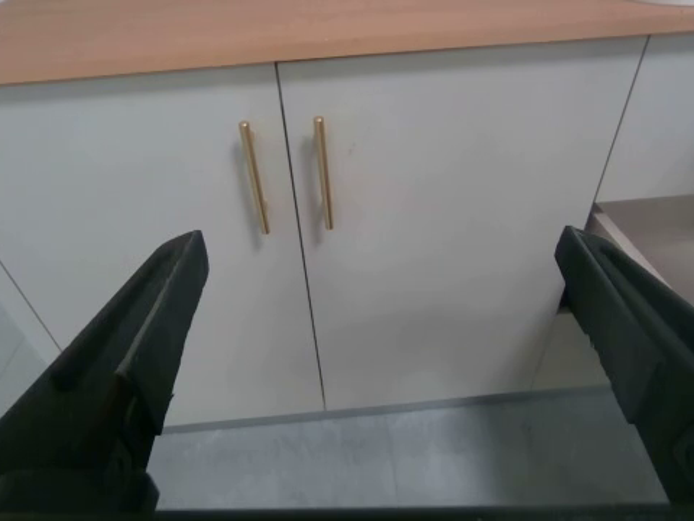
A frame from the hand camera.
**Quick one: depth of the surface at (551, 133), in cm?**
57.5 centimeters

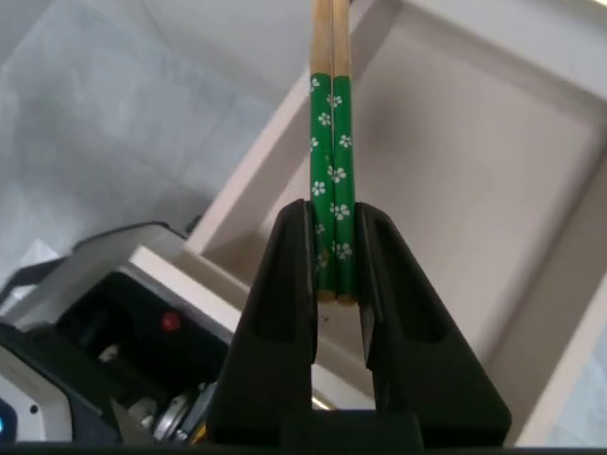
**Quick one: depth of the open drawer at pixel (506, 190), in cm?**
51.3 centimeters

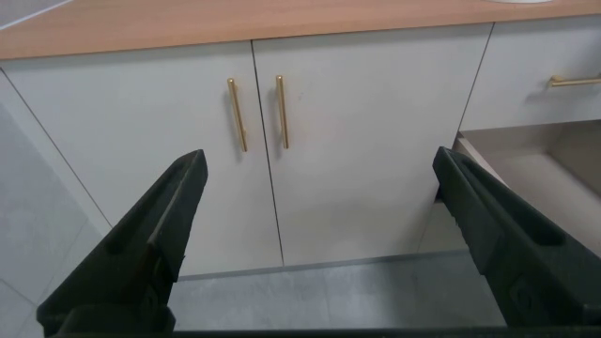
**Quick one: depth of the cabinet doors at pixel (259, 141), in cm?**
61.6 centimeters

